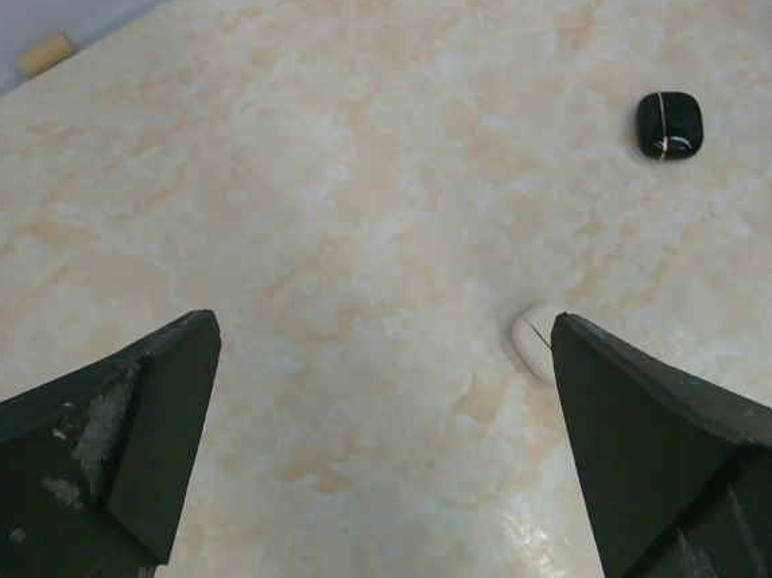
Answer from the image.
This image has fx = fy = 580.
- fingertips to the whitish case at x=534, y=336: 25.2 centimeters
